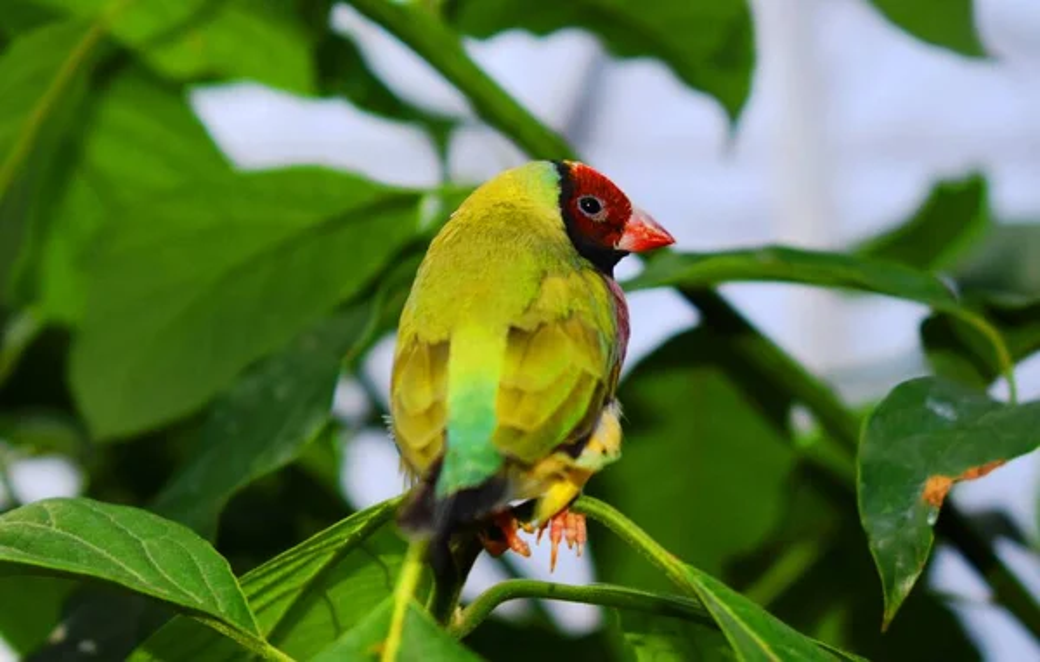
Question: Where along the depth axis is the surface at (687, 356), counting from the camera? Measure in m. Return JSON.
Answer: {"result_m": 0.705}

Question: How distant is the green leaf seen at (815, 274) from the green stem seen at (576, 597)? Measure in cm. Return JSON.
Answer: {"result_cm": 16.1}

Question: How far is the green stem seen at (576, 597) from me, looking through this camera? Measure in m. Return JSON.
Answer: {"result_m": 0.432}

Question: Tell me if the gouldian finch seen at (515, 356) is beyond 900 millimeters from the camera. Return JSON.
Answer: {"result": false}

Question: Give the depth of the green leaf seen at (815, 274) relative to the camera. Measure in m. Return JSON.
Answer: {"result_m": 0.564}

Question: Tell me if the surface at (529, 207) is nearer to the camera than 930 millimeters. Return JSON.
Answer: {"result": true}

